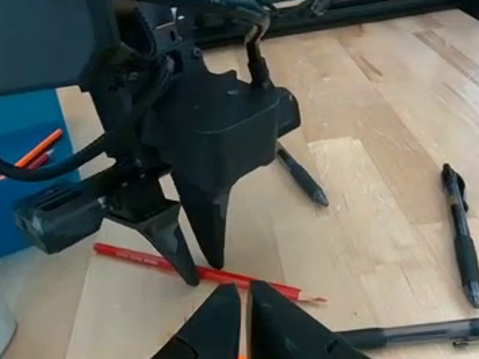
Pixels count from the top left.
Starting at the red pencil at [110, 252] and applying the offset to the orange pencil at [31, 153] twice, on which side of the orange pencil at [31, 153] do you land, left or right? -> left
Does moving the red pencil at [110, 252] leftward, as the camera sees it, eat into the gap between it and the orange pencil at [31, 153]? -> yes
